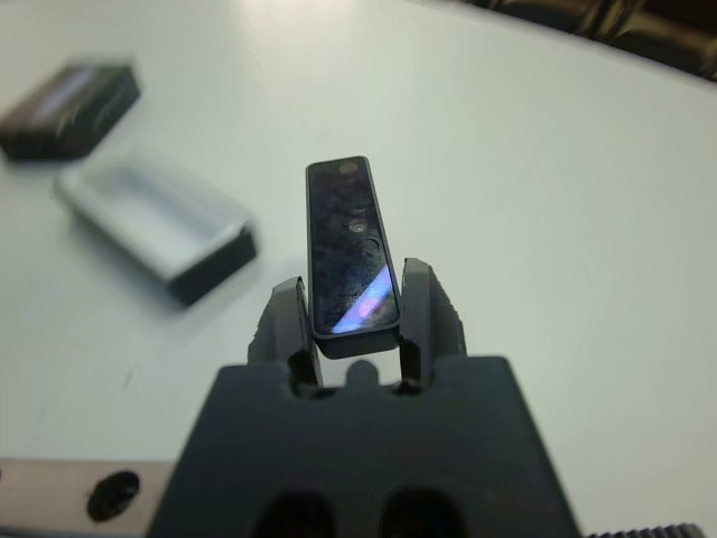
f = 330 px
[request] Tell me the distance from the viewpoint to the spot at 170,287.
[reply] 142 mm
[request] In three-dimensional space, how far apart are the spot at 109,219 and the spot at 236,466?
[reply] 160 mm
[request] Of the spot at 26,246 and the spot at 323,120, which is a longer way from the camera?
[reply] The spot at 323,120
